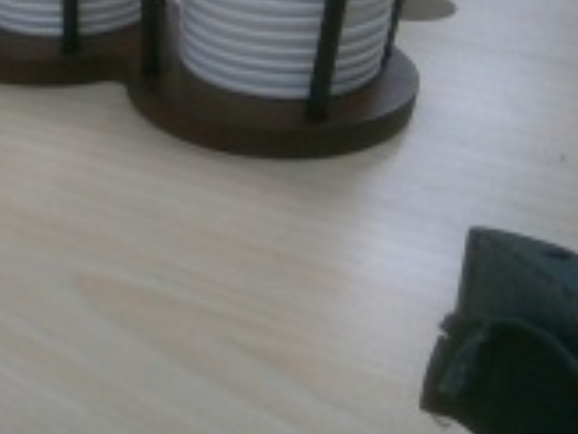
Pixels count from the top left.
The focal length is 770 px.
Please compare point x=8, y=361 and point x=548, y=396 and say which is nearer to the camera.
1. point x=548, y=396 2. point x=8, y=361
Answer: 1
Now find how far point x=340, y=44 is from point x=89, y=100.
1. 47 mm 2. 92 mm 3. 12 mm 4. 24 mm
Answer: 2
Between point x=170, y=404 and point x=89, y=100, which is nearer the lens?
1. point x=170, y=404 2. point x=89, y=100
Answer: 1
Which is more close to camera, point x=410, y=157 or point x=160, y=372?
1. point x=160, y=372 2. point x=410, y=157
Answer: 1
